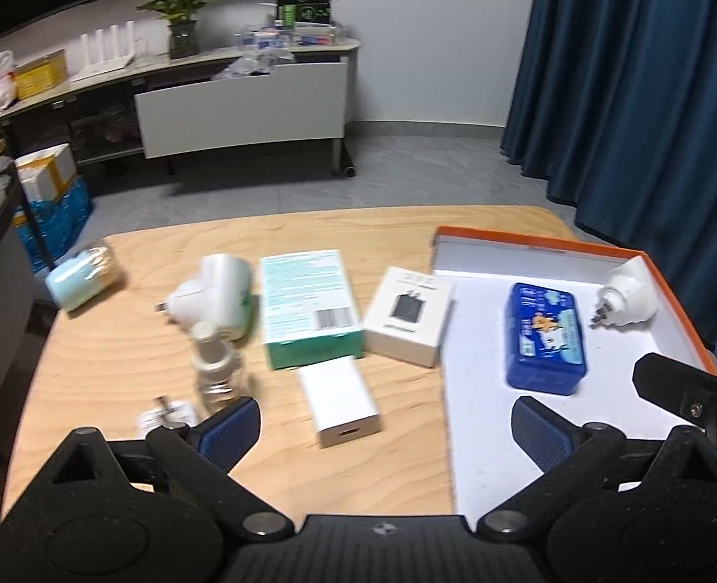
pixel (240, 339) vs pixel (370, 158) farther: pixel (370, 158)
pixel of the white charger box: (409, 315)
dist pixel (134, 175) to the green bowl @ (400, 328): green bowl not found
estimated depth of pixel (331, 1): 1240 mm
